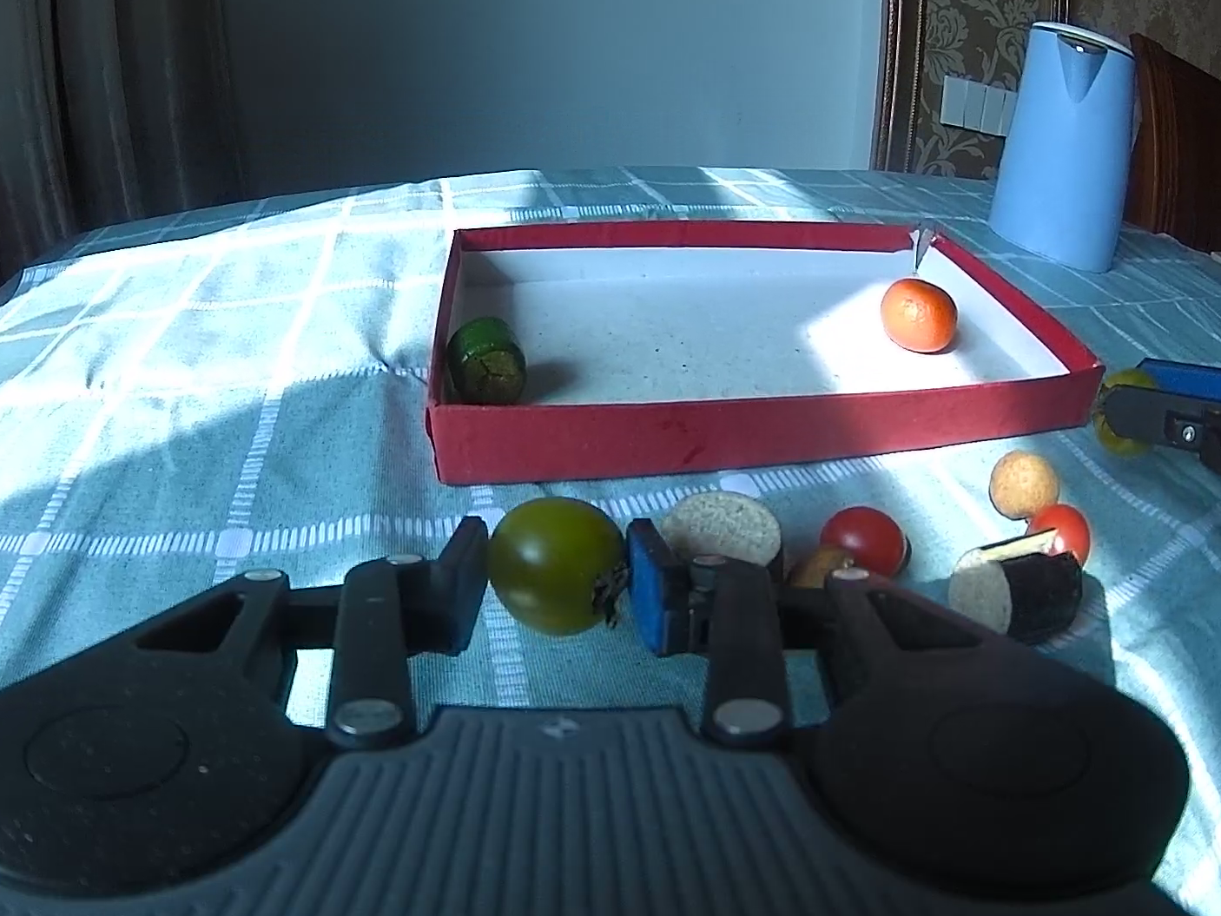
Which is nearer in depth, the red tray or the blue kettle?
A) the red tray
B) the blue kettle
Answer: A
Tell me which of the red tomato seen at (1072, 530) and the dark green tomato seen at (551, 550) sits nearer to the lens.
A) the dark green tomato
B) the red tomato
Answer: A
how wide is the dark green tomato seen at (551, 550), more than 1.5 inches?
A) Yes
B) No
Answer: B
